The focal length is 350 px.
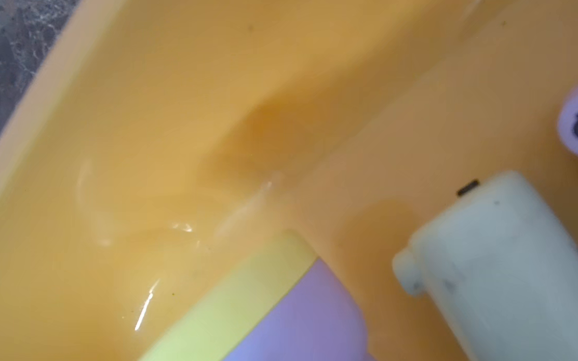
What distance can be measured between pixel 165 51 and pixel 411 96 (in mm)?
60

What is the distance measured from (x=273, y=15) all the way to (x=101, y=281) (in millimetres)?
97

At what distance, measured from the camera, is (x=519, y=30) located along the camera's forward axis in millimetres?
83

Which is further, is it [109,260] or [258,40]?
[109,260]

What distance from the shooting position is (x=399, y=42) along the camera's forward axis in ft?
0.30

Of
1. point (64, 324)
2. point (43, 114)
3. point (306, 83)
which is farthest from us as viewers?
point (64, 324)

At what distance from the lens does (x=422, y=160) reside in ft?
0.32

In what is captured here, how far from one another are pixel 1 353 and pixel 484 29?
157 millimetres

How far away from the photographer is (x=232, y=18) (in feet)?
0.24

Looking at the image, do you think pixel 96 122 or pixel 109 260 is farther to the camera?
pixel 109 260

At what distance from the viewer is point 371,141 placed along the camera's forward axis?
10.1 centimetres

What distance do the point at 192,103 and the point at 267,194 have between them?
0.04 m

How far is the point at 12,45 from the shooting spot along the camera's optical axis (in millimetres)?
201

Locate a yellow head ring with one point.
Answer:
(230, 320)

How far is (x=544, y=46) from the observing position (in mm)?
81

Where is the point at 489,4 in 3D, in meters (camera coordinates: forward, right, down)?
(0.084, 0.051, -0.042)

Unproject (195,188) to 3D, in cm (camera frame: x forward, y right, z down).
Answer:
(11.3, -2.7, 0.3)

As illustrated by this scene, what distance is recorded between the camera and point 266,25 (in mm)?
77
